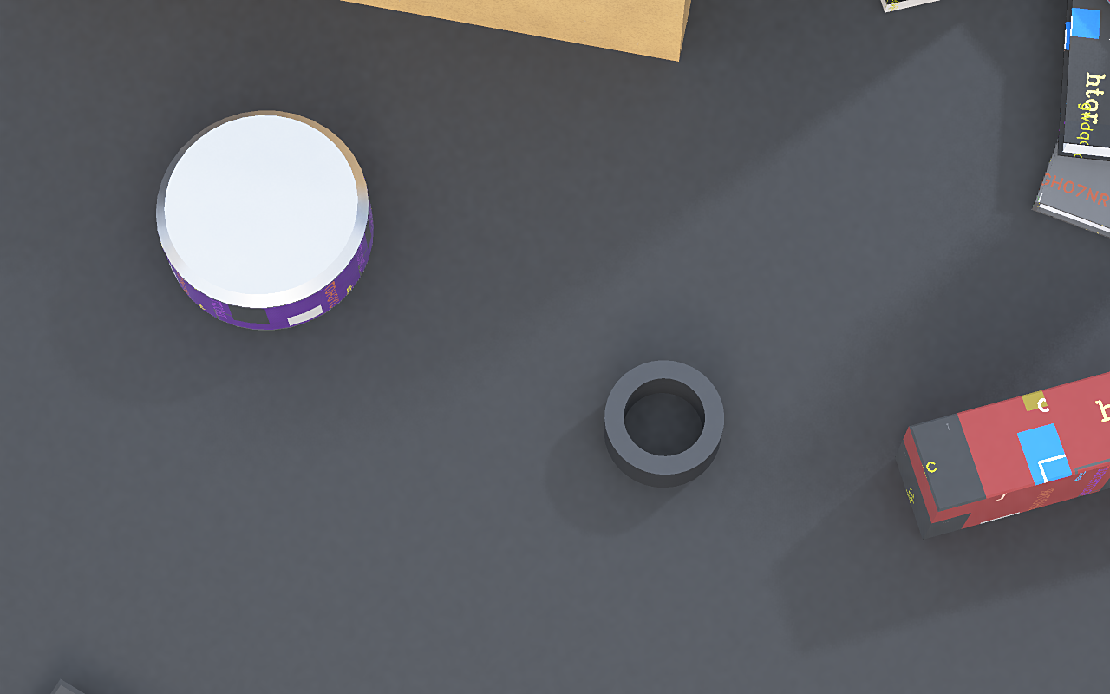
> Estimate the camera's range to the can located at (x=265, y=219).
~38.2 inches
> Estimate the camera's range to the point at (x=1014, y=522).
~38.0 inches
> Estimate the camera's range to the point at (x=319, y=202).
~38.3 inches
> Estimate the camera's range to the point at (x=631, y=462).
~37.5 inches
> Estimate the camera's range to the point at (x=287, y=670).
~37.3 inches
